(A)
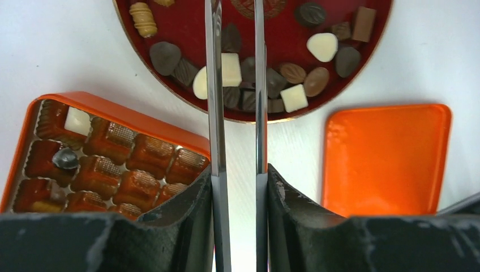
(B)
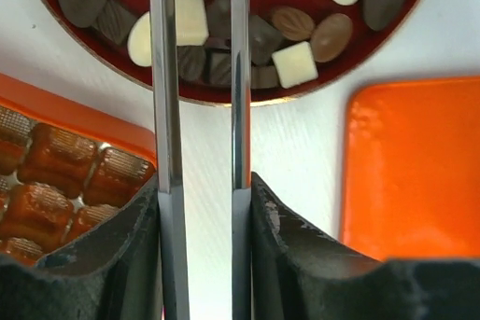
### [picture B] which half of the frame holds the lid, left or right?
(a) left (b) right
(b)

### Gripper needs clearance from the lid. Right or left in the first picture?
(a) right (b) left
(b)

